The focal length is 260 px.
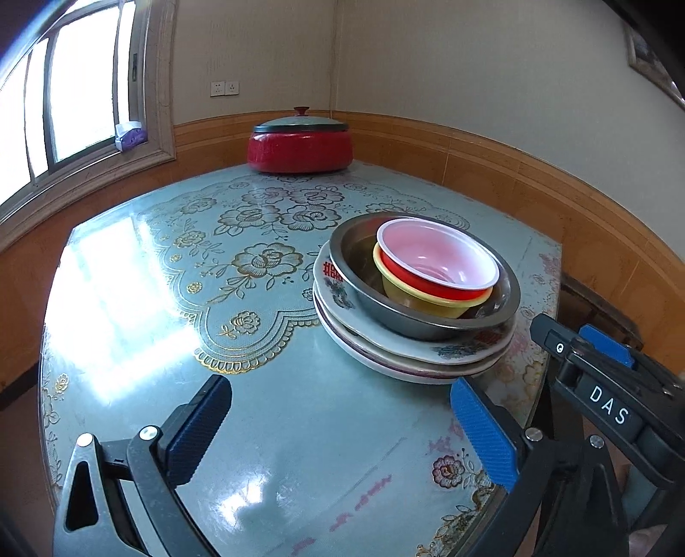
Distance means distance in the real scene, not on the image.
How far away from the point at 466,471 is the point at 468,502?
2.7cm

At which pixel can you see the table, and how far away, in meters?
(129, 300), 0.261 meters

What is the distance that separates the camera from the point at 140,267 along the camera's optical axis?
316mm

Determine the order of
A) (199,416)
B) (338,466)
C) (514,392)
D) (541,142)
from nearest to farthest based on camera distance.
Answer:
(199,416), (338,466), (514,392), (541,142)

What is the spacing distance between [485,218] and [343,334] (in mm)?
539

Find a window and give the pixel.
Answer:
[64, 112]

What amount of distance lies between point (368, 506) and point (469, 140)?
59.95 inches

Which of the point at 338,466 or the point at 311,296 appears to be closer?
the point at 338,466

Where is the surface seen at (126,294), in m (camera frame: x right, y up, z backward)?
(-0.288, 0.005, -0.269)

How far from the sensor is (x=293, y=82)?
123.6 centimetres

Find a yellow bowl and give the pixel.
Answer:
[411, 298]

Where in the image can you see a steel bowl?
(364, 274)

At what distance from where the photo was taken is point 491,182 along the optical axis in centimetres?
112.4

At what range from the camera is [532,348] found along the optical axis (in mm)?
248

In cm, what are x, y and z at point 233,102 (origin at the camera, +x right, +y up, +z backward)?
(-60.0, 110.0, -108.0)

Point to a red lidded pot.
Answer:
(300, 144)

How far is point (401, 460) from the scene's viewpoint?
164 millimetres

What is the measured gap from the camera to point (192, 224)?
0.426m

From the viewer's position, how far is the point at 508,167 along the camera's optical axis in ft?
3.312

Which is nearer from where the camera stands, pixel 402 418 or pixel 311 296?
pixel 402 418

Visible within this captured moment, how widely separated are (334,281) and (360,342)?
59mm

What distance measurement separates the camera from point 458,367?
17.6 centimetres
